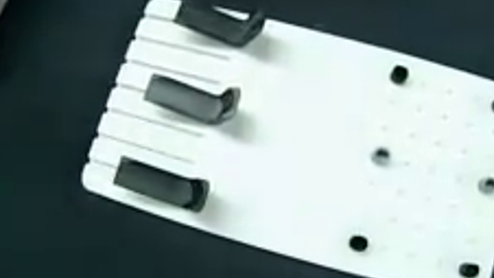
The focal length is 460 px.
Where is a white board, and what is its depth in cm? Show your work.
Pixel: (293, 167)
Edge pixels: (280, 253), (335, 39)
Size in pixels = sqrt((335 - 280)^2 + (253 - 39)^2) = 221 px
True size ≈ 15.7 cm
Distance from the camera = focal length * true size / size in pixels = 460 * 15.7 / 221 = 32.7 cm
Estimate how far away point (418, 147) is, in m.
0.31
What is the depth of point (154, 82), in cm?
30.4
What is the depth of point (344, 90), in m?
0.32
